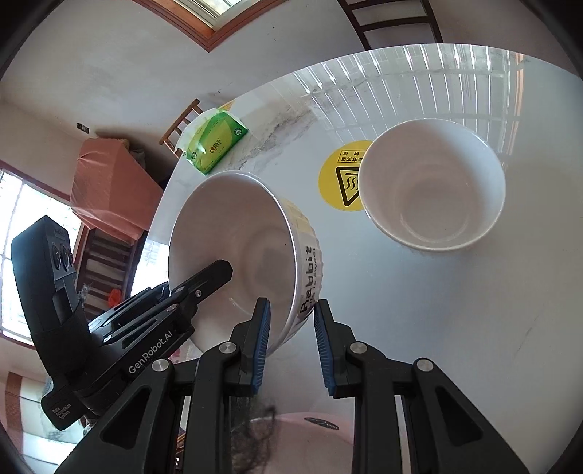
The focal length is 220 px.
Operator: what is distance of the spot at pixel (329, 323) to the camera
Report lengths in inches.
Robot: 3.8 inches.
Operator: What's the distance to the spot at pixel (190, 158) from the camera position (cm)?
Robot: 41.6 centimetres.
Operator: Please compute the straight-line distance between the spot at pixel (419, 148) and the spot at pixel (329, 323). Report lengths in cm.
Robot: 16.3 centimetres.
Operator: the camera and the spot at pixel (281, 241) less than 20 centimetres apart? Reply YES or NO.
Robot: YES.
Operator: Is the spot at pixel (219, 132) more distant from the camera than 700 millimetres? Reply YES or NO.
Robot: NO.
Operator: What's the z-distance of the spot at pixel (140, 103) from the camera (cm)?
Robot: 113.3 centimetres.
